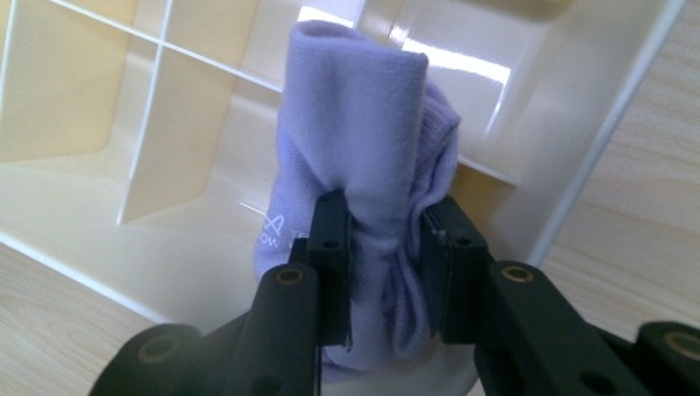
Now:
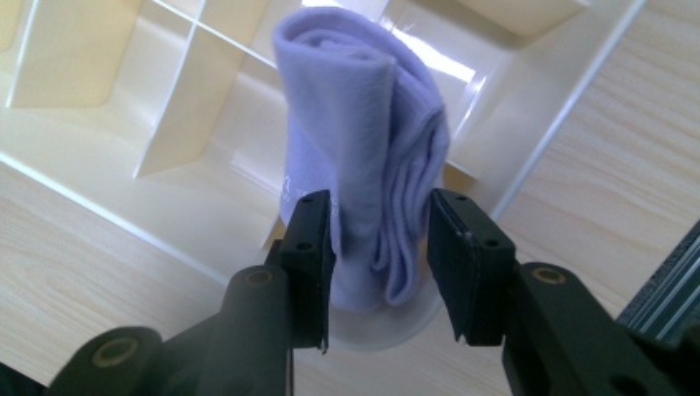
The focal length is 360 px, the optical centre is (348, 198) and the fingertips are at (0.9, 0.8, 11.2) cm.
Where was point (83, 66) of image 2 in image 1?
[73, 111]
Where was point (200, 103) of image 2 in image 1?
[190, 134]
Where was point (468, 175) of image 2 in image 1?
[504, 182]
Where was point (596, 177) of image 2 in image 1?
[680, 170]
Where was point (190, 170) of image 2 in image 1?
[189, 210]
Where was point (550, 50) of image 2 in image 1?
[593, 11]
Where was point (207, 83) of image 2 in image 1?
[195, 111]
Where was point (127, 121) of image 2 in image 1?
[125, 162]
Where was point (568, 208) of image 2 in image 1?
[646, 214]
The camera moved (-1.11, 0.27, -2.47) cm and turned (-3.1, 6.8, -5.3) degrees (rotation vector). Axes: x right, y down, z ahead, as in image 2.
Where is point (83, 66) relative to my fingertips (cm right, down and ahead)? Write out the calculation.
Match in image 1: (73, 111)
Lens distortion: small
Without the rotation = (73, 111) rotated by (3.1, -6.8, 5.3) degrees = (4, 49)
Shift in x = 4 − 83 = -79 px
Pixels from centre = 4 − 348 = -344 px
Depth = (focal length × move right − pixels from centre × move ahead) ÷ shift = (360 × (-1.11) − (-344) × (-2.47)) ÷ (-79) = (-399.6 − 849.68) ÷ (-79) = -1249.28 ÷ (-79) = 15.8 cm
Right of the camera ≈ -11.8 cm
Down from the camera ≈ -5.9 cm
Offset = (right, down, depth) − fingertips = (-11.8, -5.9, 15.8) − (0.9, 0.8, 11.2) = (-12.7, -6.7, 4.6) cm
Between the fingers? no
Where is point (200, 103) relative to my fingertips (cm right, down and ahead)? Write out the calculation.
Match in image 1: (190, 134)
Lens distortion: small
Without the rotation = (190, 134) rotated by (3.1, -6.8, 5.3) degrees = (142, 91)
Shift in x = 142 − 200 = -58 px
Pixels from centre = 142 − 348 = -206 px
Depth = (focal length × move right − pixels from centre × move ahead) ÷ shift = (360 × (-1.11) − (-206) × (-2.47)) ÷ (-58) = (-399.6 − 508.82) ÷ (-58) = -908.42 ÷ (-58) = 15.7 cm
Right of the camera = (x − centre x) × depth ÷ focal length = (200 − 348) × 15.7 ÷ 360 = -6.5 cm
Down from the camera = (y − centre y) × depth ÷ focal length = (103 − 198) × 15.7 ÷ 360 = -4.1 cm
Offset = (right, down, depth) − fingertips = (-6.5, -4.1, 15.7) − (0.9, 0.8, 11.2) = (-7.4, -4.9, 4.5) cm
Between the fingers? no
